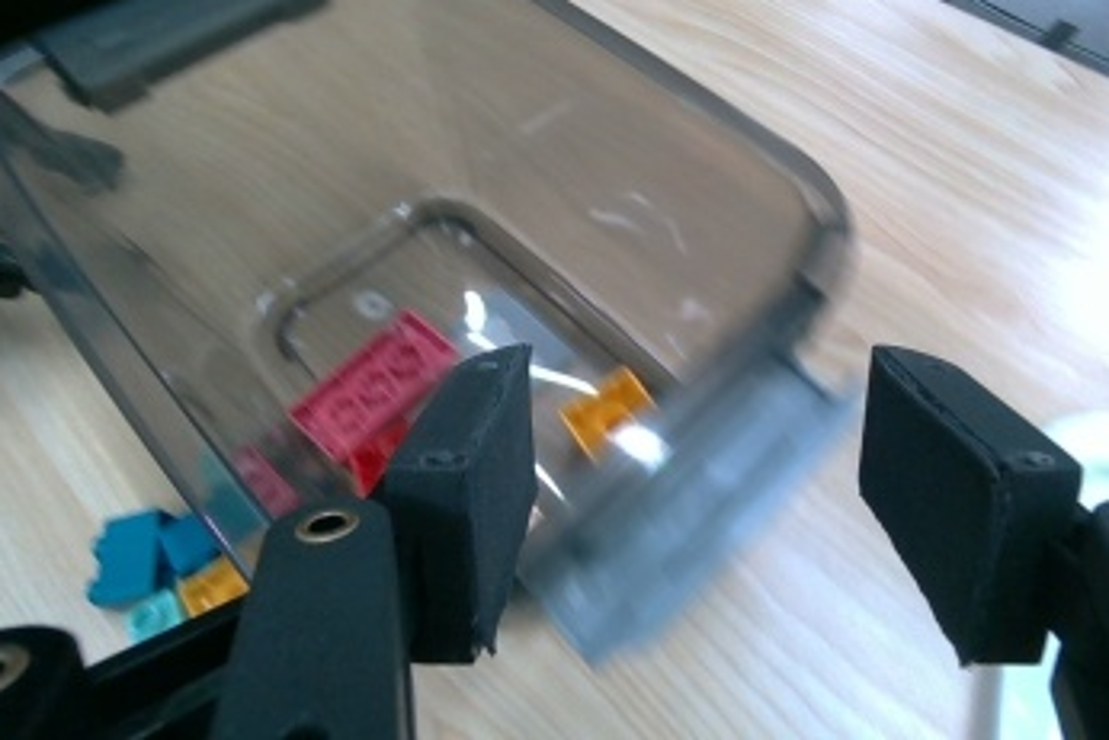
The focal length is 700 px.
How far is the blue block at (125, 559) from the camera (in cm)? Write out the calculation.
Actual span ~ 3.0 cm
Endpoints: (123, 605), (128, 518)
Apparent span = sqrt((128 - 123)**2 + (605 - 518)**2) = 87 px
Depth = focal length * actual span / apparent span = 700 * 3.0 / 87 = 24.1 cm
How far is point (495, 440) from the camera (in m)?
0.08
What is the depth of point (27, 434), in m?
0.29
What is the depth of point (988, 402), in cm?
8.3
